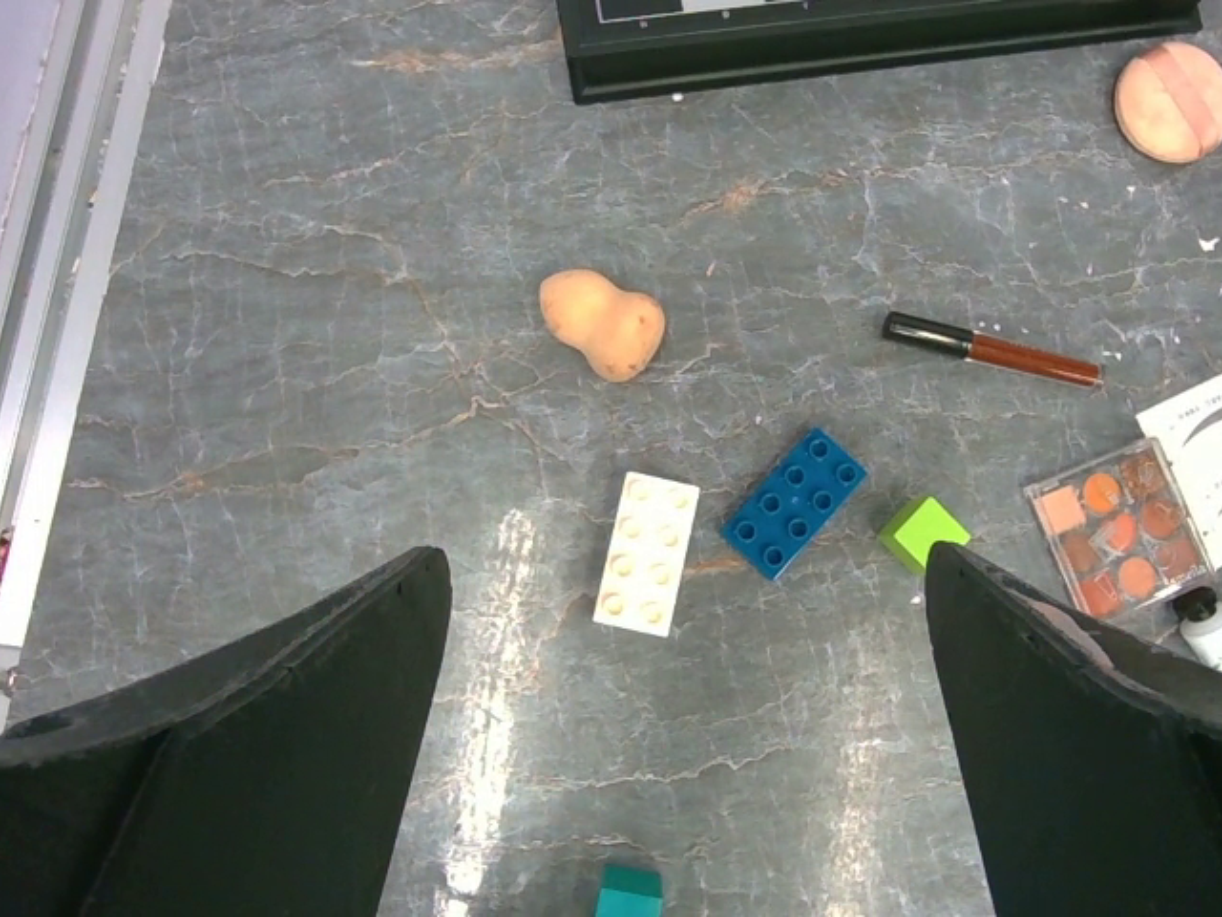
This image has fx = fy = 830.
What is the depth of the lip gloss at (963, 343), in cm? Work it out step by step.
Real span ~ 10.4 cm
Endpoints: (885, 324), (1102, 378)
Span in pixels = sqrt((1102 - 885)**2 + (378 - 324)**2) = 224 px
Distance from the camera = focal length * real span / span in pixels = 830 * 10.4 / 224 = 38.5 cm
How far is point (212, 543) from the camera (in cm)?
34.5
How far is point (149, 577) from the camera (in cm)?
34.2
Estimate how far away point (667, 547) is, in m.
0.342
